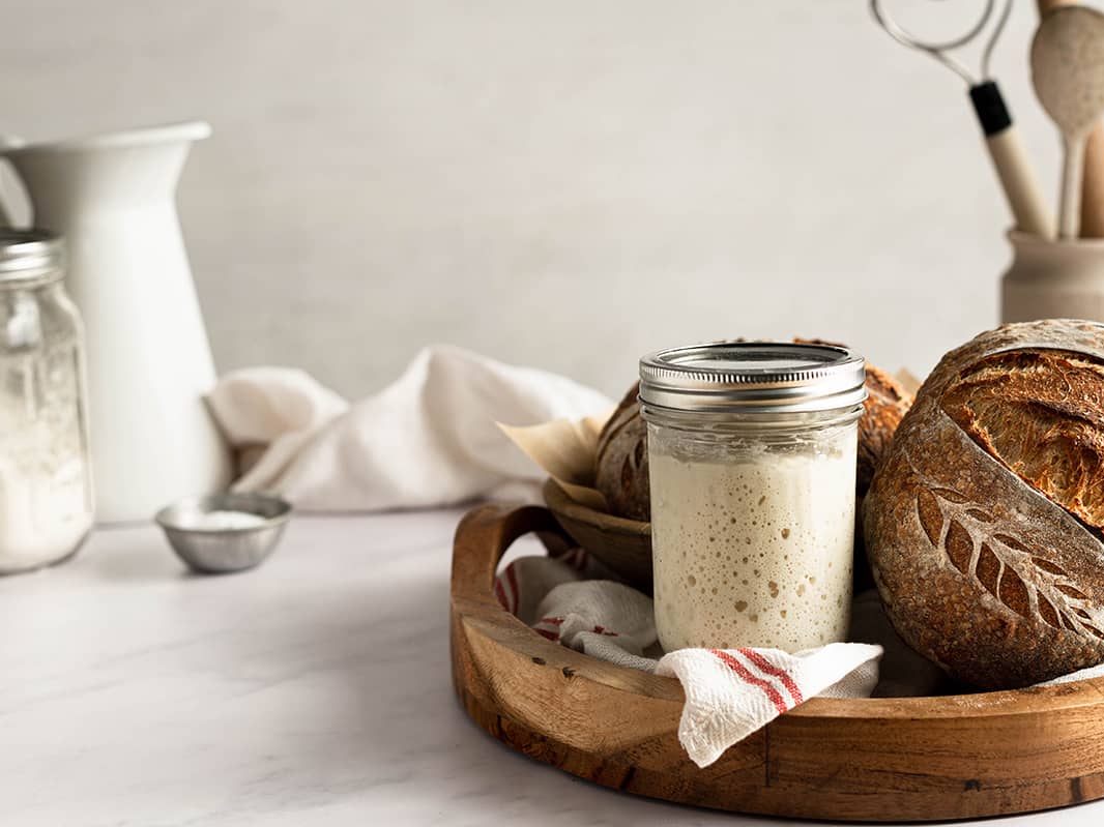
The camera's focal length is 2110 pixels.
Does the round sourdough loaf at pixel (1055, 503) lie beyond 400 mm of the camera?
Yes.
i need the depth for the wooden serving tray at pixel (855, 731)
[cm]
86.6 cm.
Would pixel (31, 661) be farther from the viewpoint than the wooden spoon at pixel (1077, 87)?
No.
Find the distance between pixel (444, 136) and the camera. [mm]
1772 mm.
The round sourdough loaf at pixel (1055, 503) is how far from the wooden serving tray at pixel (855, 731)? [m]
0.134 m.
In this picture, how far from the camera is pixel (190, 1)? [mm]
1693 mm.
